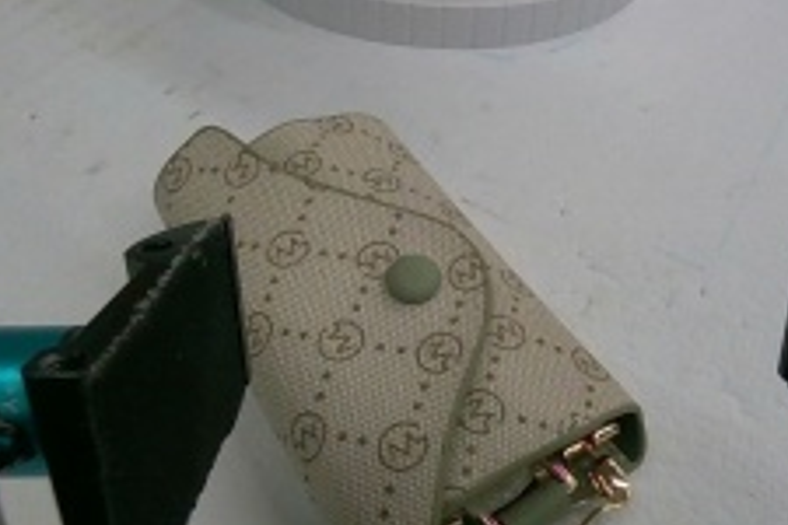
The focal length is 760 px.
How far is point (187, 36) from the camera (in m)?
0.243
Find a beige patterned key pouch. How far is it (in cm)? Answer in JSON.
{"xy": [457, 425], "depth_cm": 12.6}
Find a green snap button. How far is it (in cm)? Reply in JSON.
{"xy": [411, 278], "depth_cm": 13.5}
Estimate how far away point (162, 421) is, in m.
0.082
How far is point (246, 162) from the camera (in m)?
0.157
